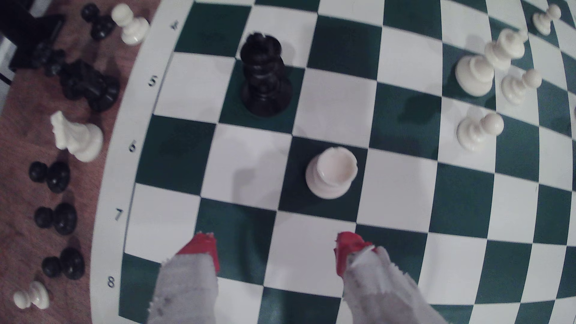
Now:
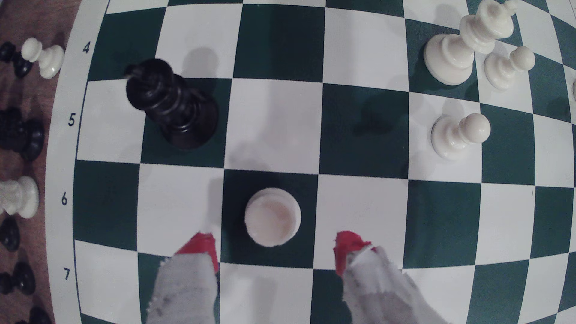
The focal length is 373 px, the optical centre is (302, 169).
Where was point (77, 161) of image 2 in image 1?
[154, 116]
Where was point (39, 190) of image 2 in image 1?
[104, 138]
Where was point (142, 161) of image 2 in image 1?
[220, 122]
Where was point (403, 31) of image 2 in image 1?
[440, 52]
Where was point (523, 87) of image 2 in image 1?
[531, 103]
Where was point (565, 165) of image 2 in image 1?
[565, 171]
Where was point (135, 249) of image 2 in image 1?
[199, 195]
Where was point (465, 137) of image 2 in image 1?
[484, 130]
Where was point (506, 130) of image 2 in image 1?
[516, 136]
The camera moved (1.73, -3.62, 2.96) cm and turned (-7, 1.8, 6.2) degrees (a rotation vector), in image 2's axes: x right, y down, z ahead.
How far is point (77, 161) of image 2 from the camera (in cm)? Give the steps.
Same point in image 1: (154, 116)
Lens distortion: too large to triangulate
Depth ~ 14.0 cm
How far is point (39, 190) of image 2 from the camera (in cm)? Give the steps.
Same point in image 1: (104, 138)
Lens distortion: too large to triangulate
Depth ~ 13.8 cm
